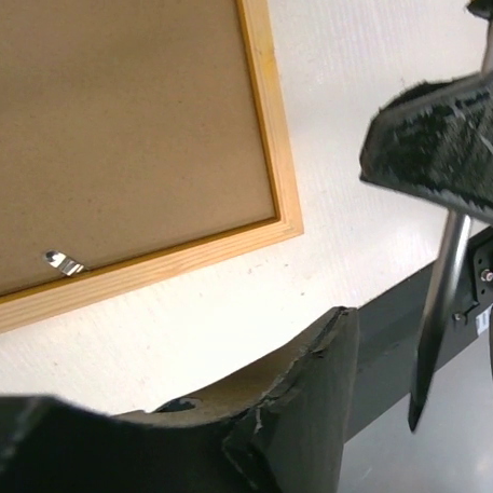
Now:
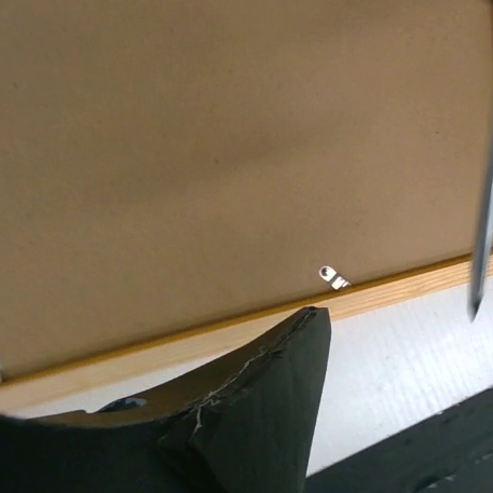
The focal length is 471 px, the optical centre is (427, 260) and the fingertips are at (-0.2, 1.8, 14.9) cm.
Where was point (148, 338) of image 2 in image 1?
out of view
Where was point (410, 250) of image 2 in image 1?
[159, 228]
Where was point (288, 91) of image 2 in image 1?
out of view
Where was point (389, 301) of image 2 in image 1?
[141, 283]
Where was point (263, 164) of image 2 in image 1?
out of view
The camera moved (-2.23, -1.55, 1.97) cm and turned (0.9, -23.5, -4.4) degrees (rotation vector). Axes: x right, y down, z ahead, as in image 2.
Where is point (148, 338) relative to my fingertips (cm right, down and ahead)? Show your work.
Same point in image 1: out of view, so can't triangulate
Estimated depth: about 26.4 cm
Right of the camera: about -15.8 cm
Down from the camera: about 4.4 cm
From the fingertips = (right, down, depth) - fingertips = (-15.8, 4.4, 26.4) - (-0.2, 1.8, 14.9) = (-15.6, 2.6, 11.5) cm
If I closed now, would that point be between the fingertips? no
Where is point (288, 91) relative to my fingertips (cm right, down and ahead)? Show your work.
Same point in image 1: out of view, so can't triangulate
Estimated depth: about 24.6 cm
Right of the camera = (x - centre x) * depth / focal length = (288 - 427) * 24.6 / 471 = -7.3 cm
Down from the camera = (y - centre y) * depth / focal length = (91 - 260) * 24.6 / 471 = -8.8 cm
From the fingertips = (right, down, depth) - fingertips = (-7.3, -8.8, 24.6) - (-0.2, 1.8, 14.9) = (-7.1, -10.6, 9.7) cm
If I closed now, would that point be between the fingertips? no
